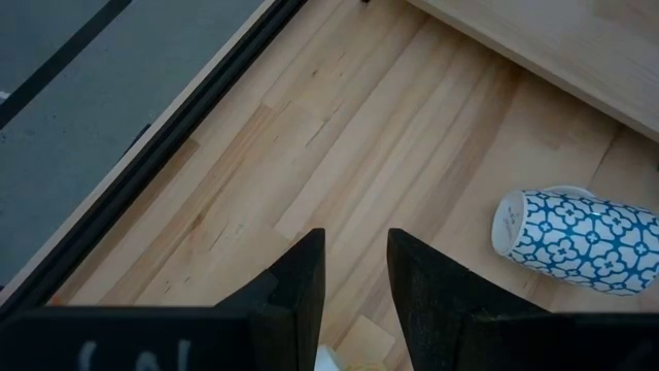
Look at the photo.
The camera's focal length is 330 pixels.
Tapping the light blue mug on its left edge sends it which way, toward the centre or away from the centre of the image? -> Away from the centre.
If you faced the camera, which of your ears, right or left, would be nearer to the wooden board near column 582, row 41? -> Left.
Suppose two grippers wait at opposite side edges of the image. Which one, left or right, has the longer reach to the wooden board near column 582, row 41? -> Left.
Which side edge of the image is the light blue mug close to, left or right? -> Right.
